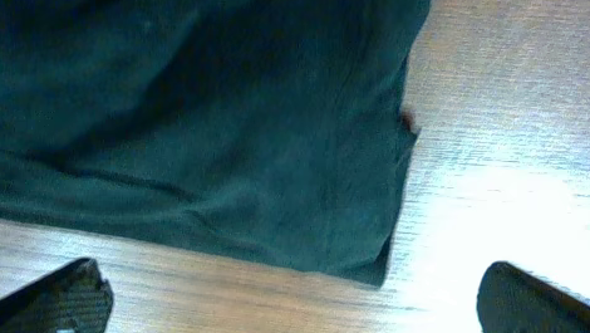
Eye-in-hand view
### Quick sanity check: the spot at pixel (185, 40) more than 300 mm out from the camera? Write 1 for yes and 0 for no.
0

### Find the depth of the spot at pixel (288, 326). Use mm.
195 mm

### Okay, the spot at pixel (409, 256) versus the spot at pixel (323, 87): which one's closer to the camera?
the spot at pixel (323, 87)

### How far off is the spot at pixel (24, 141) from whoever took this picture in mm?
166 mm

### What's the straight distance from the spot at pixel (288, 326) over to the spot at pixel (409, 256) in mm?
70 mm

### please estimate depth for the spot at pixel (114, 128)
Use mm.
158 mm

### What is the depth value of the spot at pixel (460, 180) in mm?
151 mm

